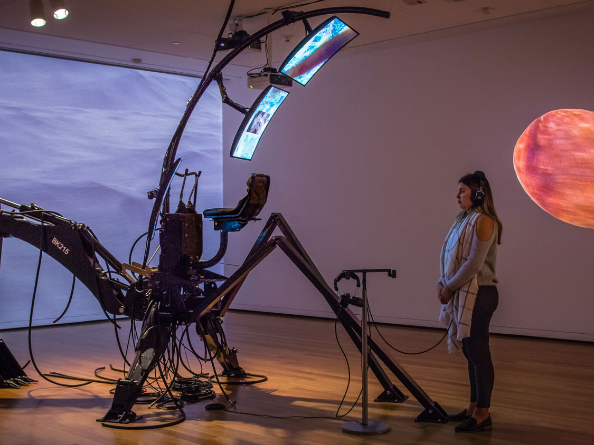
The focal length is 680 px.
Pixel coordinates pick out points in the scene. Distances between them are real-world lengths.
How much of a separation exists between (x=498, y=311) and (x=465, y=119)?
209cm

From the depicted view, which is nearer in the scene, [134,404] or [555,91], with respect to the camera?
[134,404]

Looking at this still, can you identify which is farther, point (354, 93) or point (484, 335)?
point (354, 93)

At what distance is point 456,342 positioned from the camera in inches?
152

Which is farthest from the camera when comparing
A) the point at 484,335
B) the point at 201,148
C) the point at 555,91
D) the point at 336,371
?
the point at 201,148

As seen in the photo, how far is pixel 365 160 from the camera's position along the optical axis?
830 centimetres

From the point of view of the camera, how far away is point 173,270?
14.7 feet

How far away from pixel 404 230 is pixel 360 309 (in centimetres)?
132

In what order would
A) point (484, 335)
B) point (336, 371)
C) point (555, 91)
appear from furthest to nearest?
point (555, 91), point (336, 371), point (484, 335)

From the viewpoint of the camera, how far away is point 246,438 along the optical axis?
12.1 feet

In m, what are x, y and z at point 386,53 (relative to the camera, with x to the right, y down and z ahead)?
(1.06, -2.01, 8.11)

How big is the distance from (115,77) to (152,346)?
5566 mm

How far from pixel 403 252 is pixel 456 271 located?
13.3 feet

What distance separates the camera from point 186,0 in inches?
244

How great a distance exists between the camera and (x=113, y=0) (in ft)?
20.3

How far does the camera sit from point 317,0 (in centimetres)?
613

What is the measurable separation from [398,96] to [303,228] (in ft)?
6.99

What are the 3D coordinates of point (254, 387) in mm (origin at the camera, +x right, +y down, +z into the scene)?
(-309, 1192, 4946)

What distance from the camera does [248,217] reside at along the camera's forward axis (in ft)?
14.3

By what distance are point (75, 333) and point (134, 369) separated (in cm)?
380

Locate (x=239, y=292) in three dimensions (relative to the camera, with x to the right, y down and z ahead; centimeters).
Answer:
(-81, 99, 970)

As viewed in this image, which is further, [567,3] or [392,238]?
[392,238]

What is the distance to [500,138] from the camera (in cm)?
721
